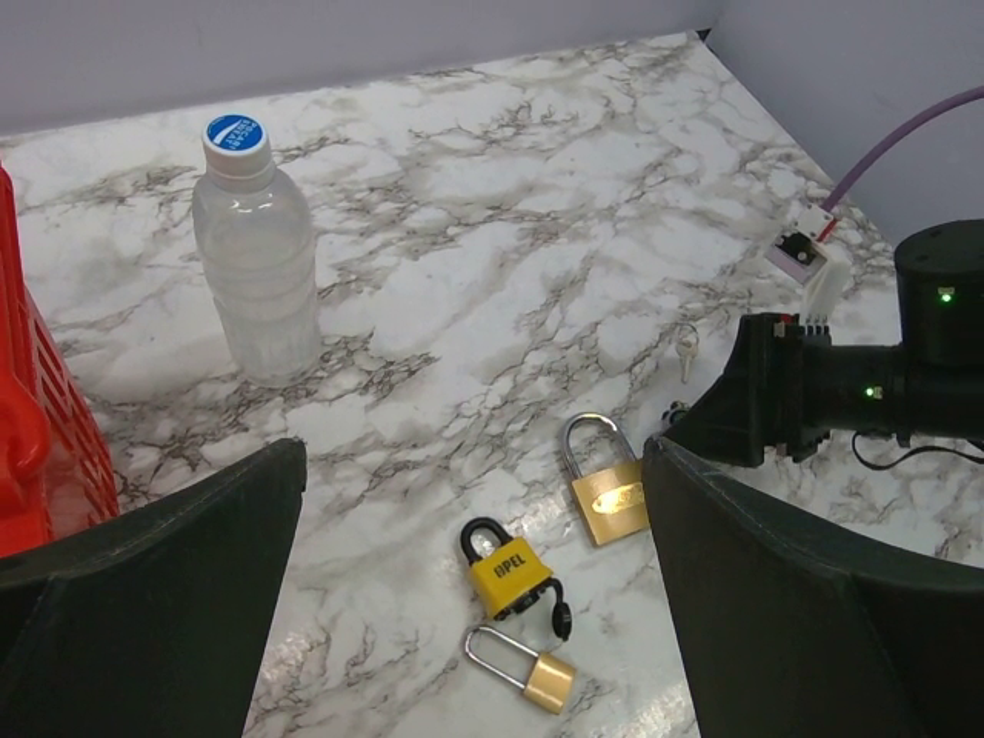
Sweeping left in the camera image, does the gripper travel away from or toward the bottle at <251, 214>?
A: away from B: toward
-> B
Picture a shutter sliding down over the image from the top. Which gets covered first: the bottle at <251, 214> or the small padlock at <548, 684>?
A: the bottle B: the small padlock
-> A
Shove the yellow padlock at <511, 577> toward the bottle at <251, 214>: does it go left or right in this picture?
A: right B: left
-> B
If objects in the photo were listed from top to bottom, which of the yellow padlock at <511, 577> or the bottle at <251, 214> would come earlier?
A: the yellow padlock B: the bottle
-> B
